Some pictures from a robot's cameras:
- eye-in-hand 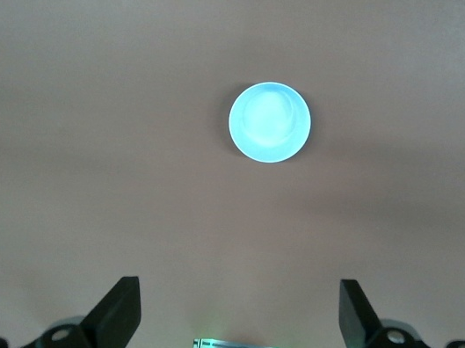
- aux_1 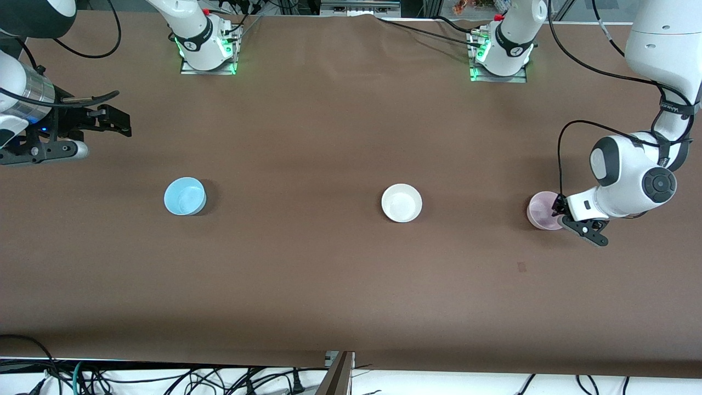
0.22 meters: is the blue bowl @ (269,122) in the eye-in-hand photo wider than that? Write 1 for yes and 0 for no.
0
